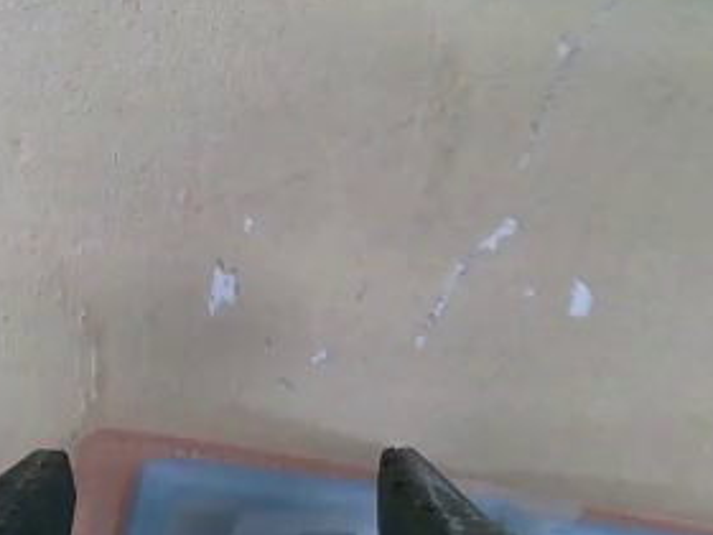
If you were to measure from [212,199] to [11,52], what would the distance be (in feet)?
0.138

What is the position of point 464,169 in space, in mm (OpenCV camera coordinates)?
(20, -18, 189)

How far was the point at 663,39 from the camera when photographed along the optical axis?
197 millimetres

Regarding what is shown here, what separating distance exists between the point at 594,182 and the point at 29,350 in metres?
0.111

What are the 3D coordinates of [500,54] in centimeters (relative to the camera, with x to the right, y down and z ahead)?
(2.6, -3.9, 18.8)

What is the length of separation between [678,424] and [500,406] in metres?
0.040

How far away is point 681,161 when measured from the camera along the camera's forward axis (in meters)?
0.201

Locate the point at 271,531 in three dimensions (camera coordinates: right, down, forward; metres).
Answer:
(-0.016, 0.050, 0.186)

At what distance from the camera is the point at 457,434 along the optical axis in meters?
0.195

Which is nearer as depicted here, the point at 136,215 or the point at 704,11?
the point at 136,215

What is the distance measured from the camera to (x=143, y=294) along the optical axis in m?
0.174

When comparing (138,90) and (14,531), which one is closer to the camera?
(14,531)

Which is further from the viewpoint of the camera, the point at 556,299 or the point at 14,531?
the point at 556,299

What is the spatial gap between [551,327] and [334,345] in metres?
0.044

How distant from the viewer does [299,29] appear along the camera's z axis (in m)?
0.177

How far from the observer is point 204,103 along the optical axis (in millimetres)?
174

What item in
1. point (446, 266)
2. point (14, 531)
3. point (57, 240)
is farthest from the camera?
point (446, 266)

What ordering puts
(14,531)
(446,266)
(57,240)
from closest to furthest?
(14,531)
(57,240)
(446,266)

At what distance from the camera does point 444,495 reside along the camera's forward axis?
0.399 ft

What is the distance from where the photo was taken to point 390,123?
0.184 meters

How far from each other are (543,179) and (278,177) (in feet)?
0.170

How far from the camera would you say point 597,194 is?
0.647 ft
